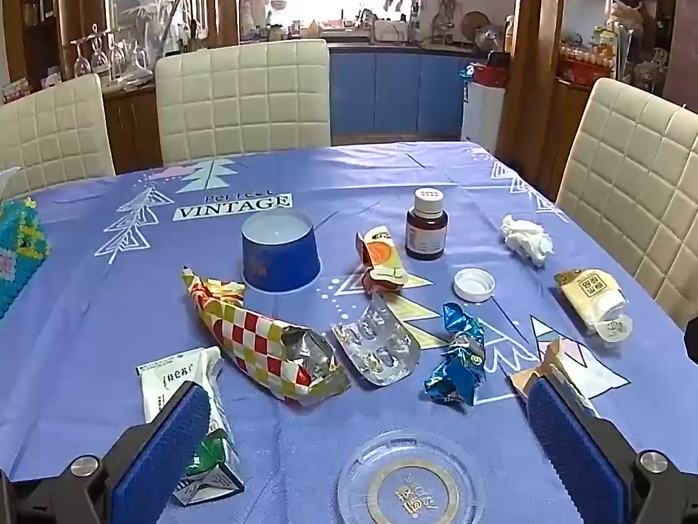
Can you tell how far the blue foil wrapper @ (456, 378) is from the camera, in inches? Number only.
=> 10.5
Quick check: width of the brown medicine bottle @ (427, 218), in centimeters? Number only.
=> 4.3
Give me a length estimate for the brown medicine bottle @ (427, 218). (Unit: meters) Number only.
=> 0.076
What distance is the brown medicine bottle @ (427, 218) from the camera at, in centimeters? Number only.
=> 40.6
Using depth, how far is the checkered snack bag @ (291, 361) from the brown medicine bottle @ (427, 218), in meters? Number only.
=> 0.216
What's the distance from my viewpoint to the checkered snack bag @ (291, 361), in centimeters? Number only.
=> 26.3
